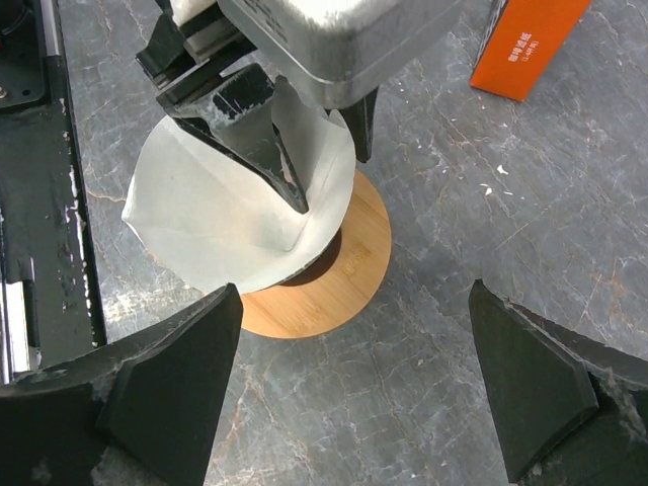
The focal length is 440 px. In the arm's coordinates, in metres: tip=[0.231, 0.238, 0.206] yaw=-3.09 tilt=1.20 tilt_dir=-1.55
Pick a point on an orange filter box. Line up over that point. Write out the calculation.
Orange filter box: at (533, 24)
Going straight down, the gripper lands at: (341, 345)
Offset right in the image ≈ 0.139 m
Offset up in the image ≈ 0.225 m
Image right, in the arm's axes = (cos(yaw), sin(yaw)) = (cos(-3.09), sin(-3.09)) = (-0.999, -0.052)
Image up, in the arm's axes = (-sin(yaw), cos(yaw)) = (0.052, -0.999)
Move = offset right × image right + offset up × image up = 0.139 × (-0.999, -0.052) + 0.225 × (0.052, -0.999) = (-0.127, -0.232) m
Target = tip + move = (0.231, 0.238) + (-0.127, -0.232) = (0.104, 0.006) m
Length of the move = √((-0.127)² + (-0.232)²) = 0.264 m
Lined up to begin with (within 0.02 m)? 0.264 ≥ 0.02, so no
